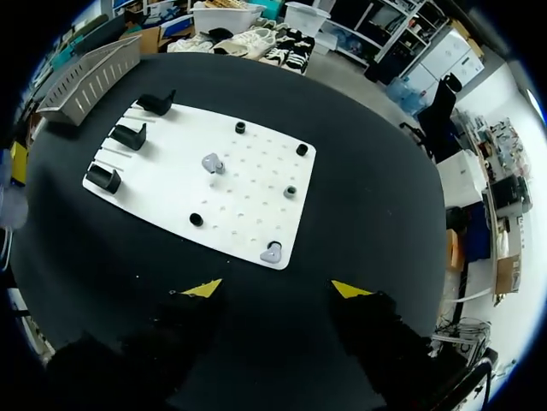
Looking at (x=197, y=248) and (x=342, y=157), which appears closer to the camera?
(x=197, y=248)

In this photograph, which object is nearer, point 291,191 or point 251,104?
point 291,191

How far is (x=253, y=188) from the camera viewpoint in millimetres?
189

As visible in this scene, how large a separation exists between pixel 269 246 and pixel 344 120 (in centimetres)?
24.8

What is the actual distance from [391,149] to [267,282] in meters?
0.325

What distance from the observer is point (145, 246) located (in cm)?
15.4

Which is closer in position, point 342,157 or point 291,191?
point 291,191

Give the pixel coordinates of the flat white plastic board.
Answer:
[257, 206]

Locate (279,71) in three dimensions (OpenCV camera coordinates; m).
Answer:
(0.003, -0.279, 0.270)

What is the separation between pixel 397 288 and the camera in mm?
213

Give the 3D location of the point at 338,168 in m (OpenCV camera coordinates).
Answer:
(0.085, -0.065, 0.234)

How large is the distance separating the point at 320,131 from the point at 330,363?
32.5cm

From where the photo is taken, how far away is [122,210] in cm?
15.4

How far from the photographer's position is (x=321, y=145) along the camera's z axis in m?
0.237

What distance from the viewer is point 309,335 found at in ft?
0.563

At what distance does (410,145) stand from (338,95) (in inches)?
8.27

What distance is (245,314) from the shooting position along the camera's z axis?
163 millimetres

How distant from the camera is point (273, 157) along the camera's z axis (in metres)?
0.205
